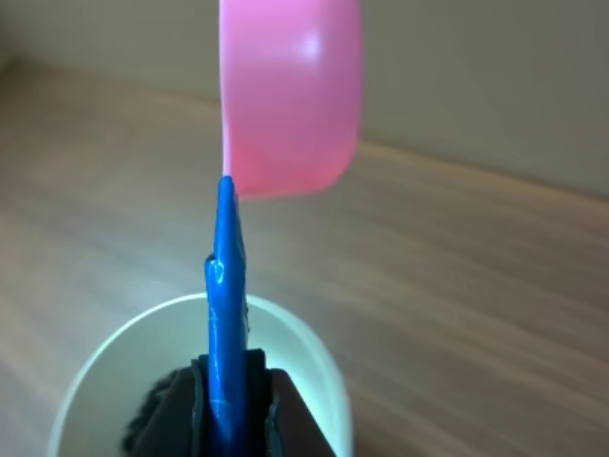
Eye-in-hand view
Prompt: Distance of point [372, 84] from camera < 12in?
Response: No.

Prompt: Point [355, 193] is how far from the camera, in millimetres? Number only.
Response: 479

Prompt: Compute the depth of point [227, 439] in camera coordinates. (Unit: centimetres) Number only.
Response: 7.5

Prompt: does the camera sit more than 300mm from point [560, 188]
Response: Yes.

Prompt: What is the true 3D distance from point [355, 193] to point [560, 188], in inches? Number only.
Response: 6.7

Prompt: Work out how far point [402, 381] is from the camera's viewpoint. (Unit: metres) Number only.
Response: 0.363

